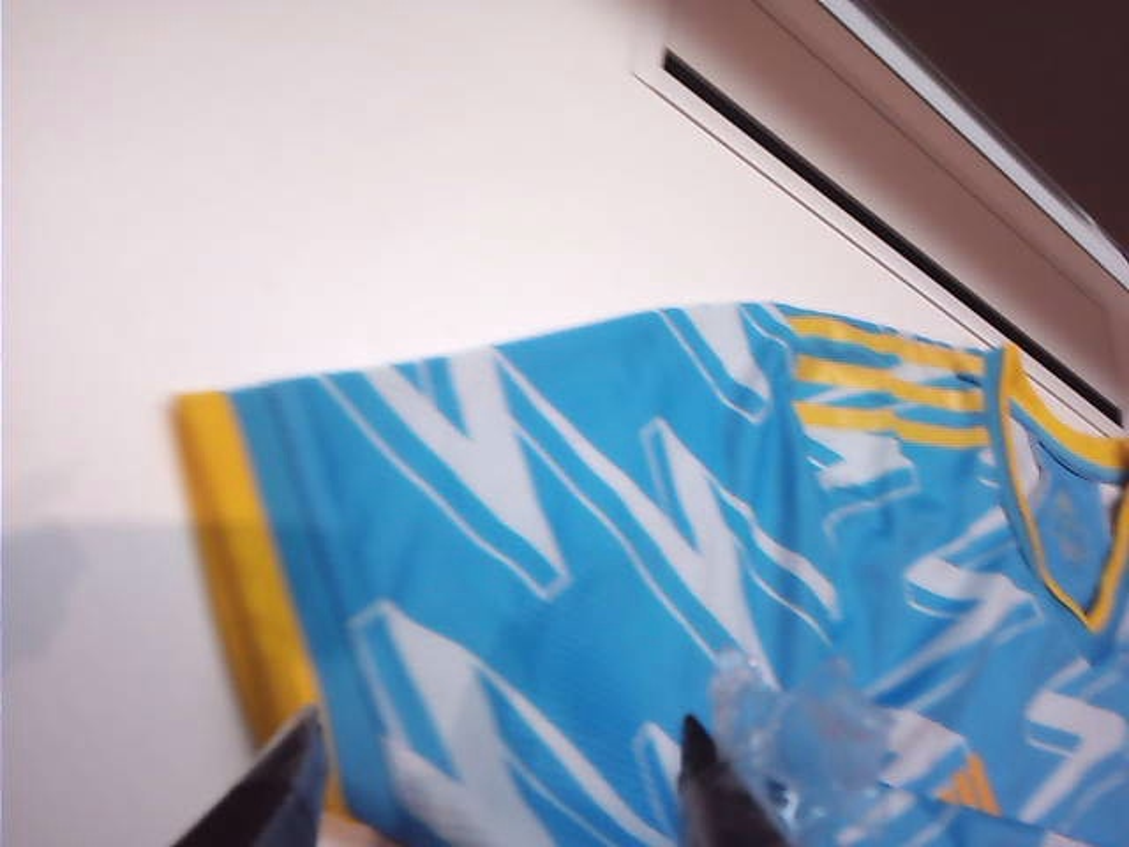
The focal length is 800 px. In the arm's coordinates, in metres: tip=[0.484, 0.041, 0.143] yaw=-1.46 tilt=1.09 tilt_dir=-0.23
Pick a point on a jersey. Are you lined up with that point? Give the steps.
Jersey: pixel (515, 546)
Spot straight below the gripper: (262, 786)
Offset right in the picture ~ 0.055 m
Offset up in the picture ~ 0.064 m
Picture right, in the arm's axes = (cos(yaw), sin(yaw)) = (cos(-1.46), sin(-1.46)) = (0.111, -0.994)
Picture up, in the arm's axes = (-sin(yaw), cos(yaw)) = (0.994, 0.111)
Move = offset right * picture right + offset up * picture up = 0.055 * (0.111, -0.994) + 0.064 * (0.994, 0.111) = (0.070, -0.048) m
Target = tip + move = (0.484, 0.041) + (0.070, -0.048) = (0.554, -0.007) m
Distance to move = sqrt(0.070**2 + (-0.048)**2) = 0.085 m
Lined up (within 0.02 m)? 0.085 >= 0.02, so no
